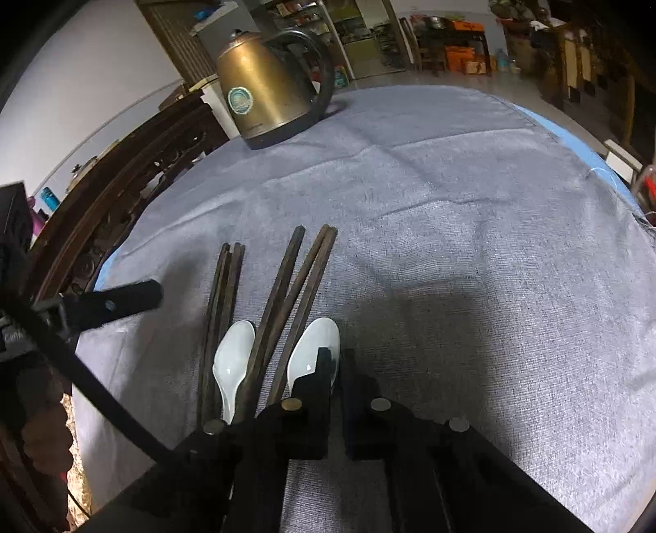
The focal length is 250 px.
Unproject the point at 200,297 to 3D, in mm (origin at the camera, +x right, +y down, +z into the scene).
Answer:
(-115, 7, 199)

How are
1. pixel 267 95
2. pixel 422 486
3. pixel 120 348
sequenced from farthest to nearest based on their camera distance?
1. pixel 267 95
2. pixel 120 348
3. pixel 422 486

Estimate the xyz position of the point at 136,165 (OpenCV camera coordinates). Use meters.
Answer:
(-0.506, -0.320, 0.444)

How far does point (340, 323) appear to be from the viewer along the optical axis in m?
0.141

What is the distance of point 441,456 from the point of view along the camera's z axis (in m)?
0.061

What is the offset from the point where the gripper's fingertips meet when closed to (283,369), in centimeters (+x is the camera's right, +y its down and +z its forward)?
(-2.9, 0.9, 0.6)

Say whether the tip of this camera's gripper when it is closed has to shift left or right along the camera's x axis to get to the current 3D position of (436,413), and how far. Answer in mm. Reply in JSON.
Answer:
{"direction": "right", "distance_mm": 46}

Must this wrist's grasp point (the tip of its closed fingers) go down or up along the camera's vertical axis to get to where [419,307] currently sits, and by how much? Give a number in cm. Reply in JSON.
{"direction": "up", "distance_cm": 2.7}

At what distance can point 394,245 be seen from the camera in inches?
6.18

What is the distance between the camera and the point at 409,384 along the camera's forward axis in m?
0.110

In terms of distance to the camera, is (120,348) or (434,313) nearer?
(434,313)

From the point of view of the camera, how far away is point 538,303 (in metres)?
0.103

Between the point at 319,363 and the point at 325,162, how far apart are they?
221mm

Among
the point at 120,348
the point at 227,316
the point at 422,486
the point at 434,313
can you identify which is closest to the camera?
the point at 422,486

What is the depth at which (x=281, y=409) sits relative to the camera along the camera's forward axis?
0.079m

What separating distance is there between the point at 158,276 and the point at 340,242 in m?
0.232

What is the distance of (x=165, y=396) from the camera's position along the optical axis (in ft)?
0.505

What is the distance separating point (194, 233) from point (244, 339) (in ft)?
0.628

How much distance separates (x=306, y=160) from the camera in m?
0.270

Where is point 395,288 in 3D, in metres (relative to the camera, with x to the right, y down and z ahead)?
(0.036, 0.000, 0.141)

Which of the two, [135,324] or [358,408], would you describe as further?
[135,324]

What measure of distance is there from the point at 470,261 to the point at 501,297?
0.029 meters

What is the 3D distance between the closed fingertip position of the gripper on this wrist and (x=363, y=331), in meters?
0.021

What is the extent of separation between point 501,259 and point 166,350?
0.260m

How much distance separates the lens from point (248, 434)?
6.7 centimetres

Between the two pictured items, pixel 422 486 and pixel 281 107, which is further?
pixel 281 107

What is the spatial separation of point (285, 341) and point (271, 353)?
0.011m
